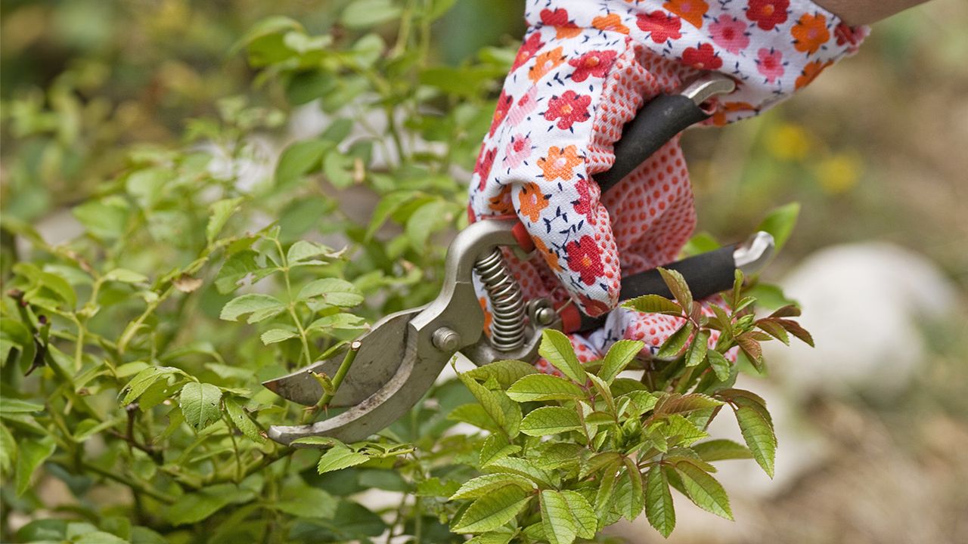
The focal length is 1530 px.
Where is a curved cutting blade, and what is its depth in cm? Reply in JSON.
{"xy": [383, 400], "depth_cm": 54.1}
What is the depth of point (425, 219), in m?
0.635
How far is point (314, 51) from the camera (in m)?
0.682
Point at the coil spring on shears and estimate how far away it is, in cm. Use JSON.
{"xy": [502, 301], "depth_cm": 53.8}
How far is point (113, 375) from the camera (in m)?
0.564
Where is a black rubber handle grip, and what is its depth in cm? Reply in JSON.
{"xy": [690, 268], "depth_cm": 56.6}
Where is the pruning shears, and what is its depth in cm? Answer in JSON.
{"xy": [515, 317], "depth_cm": 54.3}
